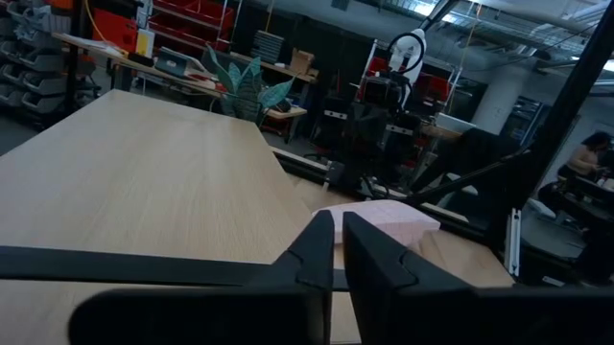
**For the log: distance between the shelf at x=193, y=35 and the point at x=532, y=256?**
around 4.93m

**For the log: distance between the point at x=244, y=20 and the point at x=365, y=63?**
around 1.92m

**For the log: distance between the point at x=180, y=211 and the point at x=354, y=82?**
around 4.57m

**For the log: distance between the point at x=223, y=43 and the point at x=50, y=49?**
around 2.49m

**Quick sanity check: the point at x=50, y=49 more than 1m out from the camera?**
yep

**8m — is the shelf at x=193, y=35 closer than that to the camera?**
yep

**depth from camera for the point at x=244, y=20**
around 4.62m

**Tell me how far into the scene the point at x=223, y=43 sits, measured from the camera.**
around 4.56m

